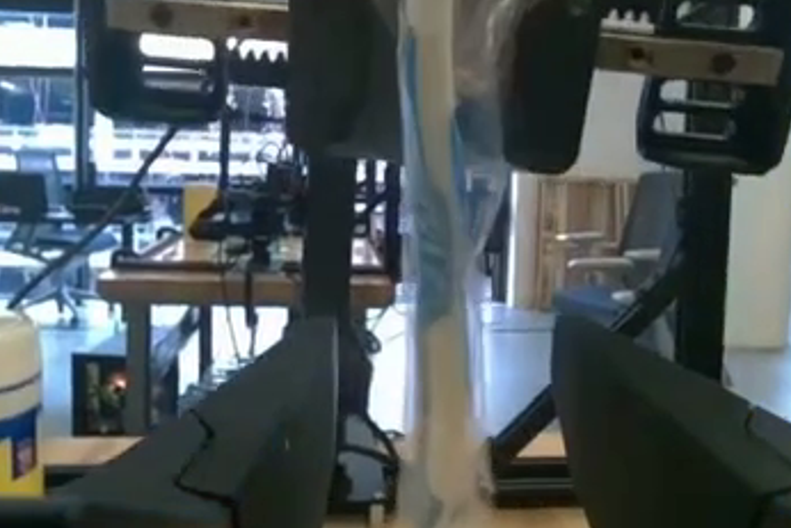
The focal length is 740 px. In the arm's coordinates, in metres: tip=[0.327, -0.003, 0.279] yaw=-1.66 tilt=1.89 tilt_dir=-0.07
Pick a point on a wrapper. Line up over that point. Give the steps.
Wrapper: at (437, 254)
Spot straight below the gripper: (454, 343)
Gap right in the image ≈ -0.003 m
Gap up in the image ≈ 0.007 m
Image right, in the arm's axes = (cos(yaw), sin(yaw)) = (cos(-1.66), sin(-1.66)) = (-0.089, -0.996)
Image up, in the arm's axes = (-sin(yaw), cos(yaw)) = (0.996, -0.089)
Move = gap right × image right + gap up × image up = -0.003 × (-0.089, -0.996) + 0.007 × (0.996, -0.089) = (0.007, 0.002) m
Target = tip + move = (0.327, -0.003) + (0.007, 0.002) = (0.334, -0.001) m
Length of the move = √(0.007² + 0.002²) = 0.007 m
Lined up to begin with (within 0.02 m)? 0.007 < 0.02, so yes
